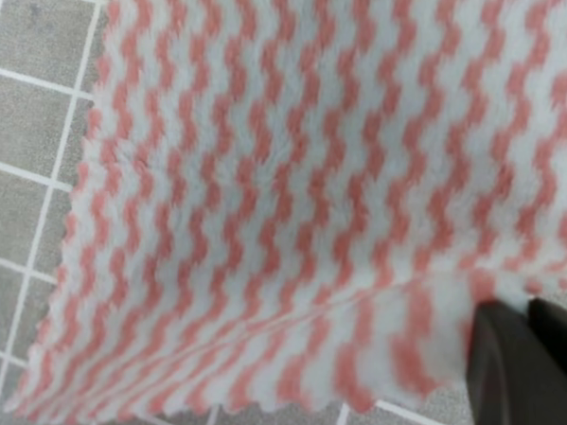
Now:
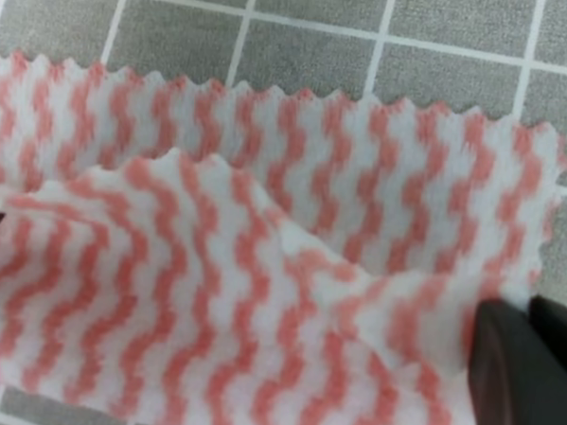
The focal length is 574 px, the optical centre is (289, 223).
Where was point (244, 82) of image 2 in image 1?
out of view
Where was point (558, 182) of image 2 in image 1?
out of view
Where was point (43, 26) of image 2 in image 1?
out of view
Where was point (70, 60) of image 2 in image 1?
out of view
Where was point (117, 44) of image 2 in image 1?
out of view
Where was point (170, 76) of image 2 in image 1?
out of view
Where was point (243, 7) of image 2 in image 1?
out of view
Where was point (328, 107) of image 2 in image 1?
out of view
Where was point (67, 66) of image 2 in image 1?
out of view
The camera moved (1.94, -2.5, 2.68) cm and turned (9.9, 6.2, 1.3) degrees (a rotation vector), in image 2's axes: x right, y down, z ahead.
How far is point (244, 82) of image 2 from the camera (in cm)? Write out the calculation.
Same point in image 1: out of view, so can't triangulate
Depth by eye ≈ 19.5 cm
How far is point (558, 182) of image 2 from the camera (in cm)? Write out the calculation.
Same point in image 1: out of view, so can't triangulate
Depth by eye ≈ 17.9 cm
